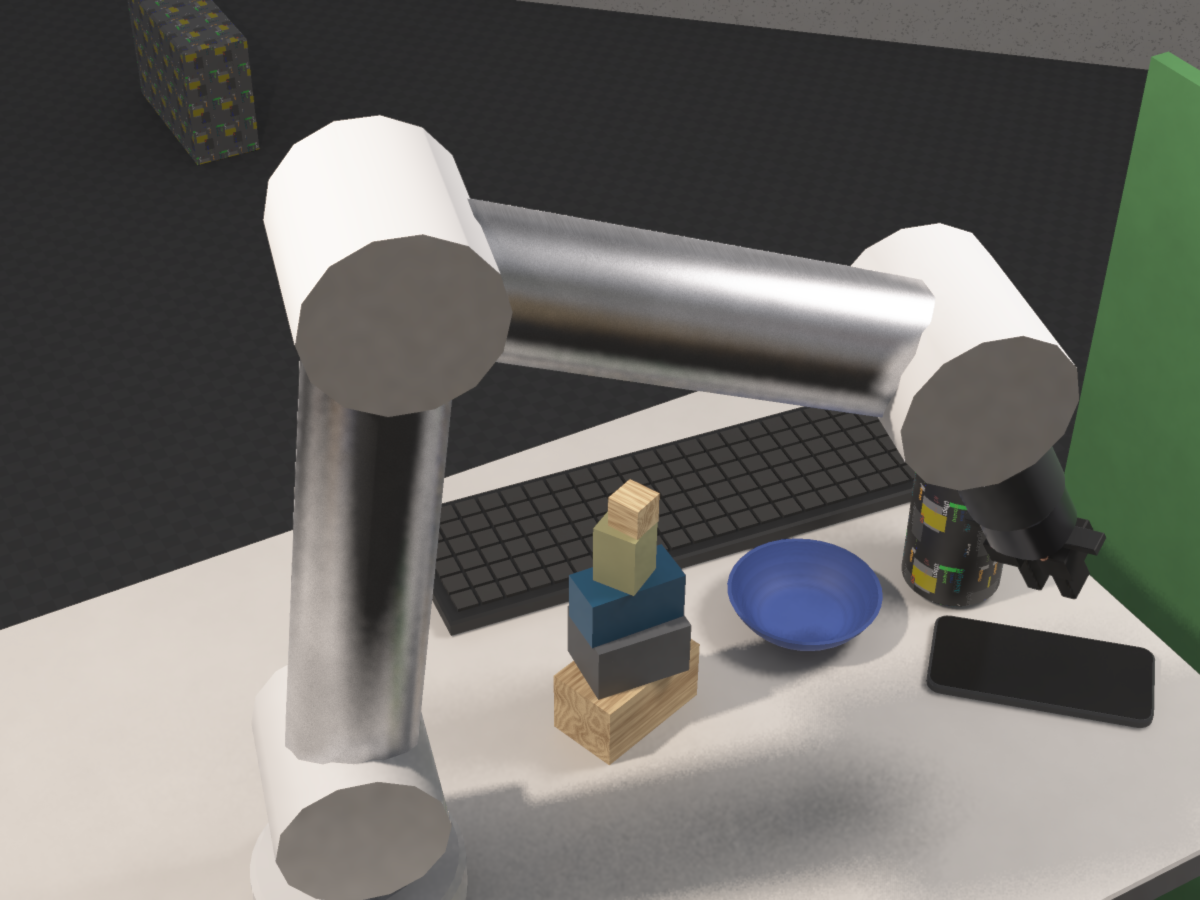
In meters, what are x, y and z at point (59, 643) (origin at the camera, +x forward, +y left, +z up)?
(1.398, 0.390, -0.139)

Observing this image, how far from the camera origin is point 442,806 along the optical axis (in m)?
1.11

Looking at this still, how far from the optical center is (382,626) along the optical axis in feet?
3.41

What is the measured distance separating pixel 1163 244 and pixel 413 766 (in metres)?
0.97

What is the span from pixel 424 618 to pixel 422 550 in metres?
0.06

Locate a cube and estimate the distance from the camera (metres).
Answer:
(633, 509), 1.217 metres

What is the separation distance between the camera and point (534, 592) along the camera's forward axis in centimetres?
142.4

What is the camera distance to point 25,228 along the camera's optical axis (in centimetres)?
339.9

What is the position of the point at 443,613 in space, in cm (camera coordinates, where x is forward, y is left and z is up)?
(140.9, 11.4, -11.9)

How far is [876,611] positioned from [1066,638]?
0.14 meters

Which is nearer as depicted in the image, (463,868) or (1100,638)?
(463,868)

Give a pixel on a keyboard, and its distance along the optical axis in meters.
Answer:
(700, 507), 1.495 meters

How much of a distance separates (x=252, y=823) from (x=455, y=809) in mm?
133

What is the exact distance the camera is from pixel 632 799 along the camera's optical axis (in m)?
1.29

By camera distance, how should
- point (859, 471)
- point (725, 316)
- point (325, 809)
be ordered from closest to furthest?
point (725, 316)
point (325, 809)
point (859, 471)

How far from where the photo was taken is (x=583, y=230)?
0.96 meters

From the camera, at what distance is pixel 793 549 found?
4.749 feet

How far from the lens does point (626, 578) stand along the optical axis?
4.098 ft

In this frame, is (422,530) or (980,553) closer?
(422,530)
